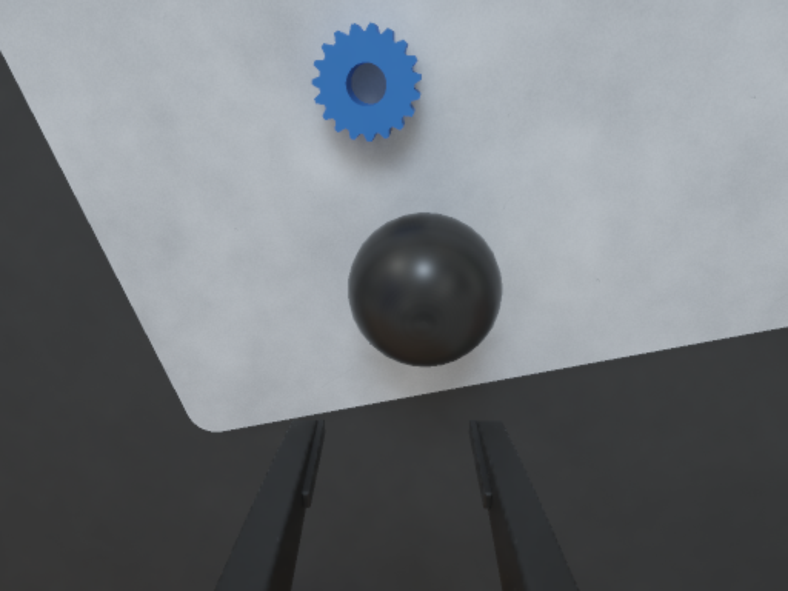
Query: Sideways, where's the ball compared to the fingertips? Round it.
Result: 1 centimetre right
Query: Is the ball beyond where the jaws end up after a 6 centimetres advance along their pointing direction? (Y/N)
Result: N
Query: Find the gripper displacement, left-right and up-down in the camera view, that aligns it with the gear. Round it.
Result: 2 centimetres left / 8 centimetres up
Query: I need the distance from the fingertips to the spot at [544, 196]. Round it.
Result: approx. 11 centimetres
Query: How far is the gear in front of your fingers, counting only the direction they point? Round it.
Result: approx. 8 centimetres
Query: For the fingers to point straight at the spot at [202, 464], how much horizontal and vertical travel is needed? Round it.
Result: 10 centimetres left / 10 centimetres down
Query: Does the spot at [20, 111] appear on the right-hand side relative to the gripper? (Y/N)
Result: N
Query: What is the remaining forward travel for the fingers to reach the spot at [20, 111]? Round it.
Result: approx. 10 centimetres
